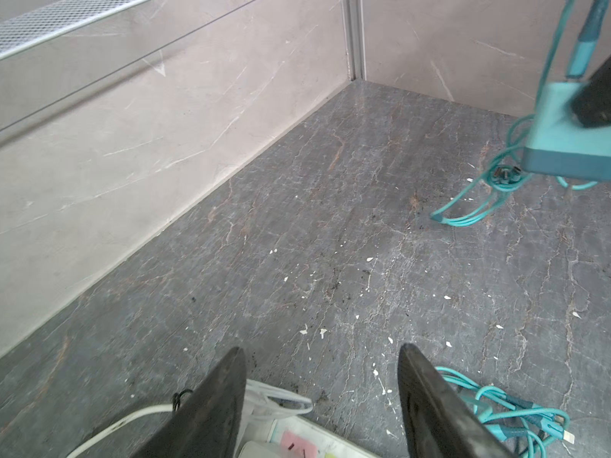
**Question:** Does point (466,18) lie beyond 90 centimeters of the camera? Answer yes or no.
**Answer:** no

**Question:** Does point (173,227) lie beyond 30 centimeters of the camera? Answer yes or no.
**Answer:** yes

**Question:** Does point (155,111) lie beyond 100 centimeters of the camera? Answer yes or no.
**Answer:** no

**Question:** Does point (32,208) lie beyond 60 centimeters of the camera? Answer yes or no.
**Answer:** no

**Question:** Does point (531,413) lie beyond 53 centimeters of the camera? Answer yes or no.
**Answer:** no

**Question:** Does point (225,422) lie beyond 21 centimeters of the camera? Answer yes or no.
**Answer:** no

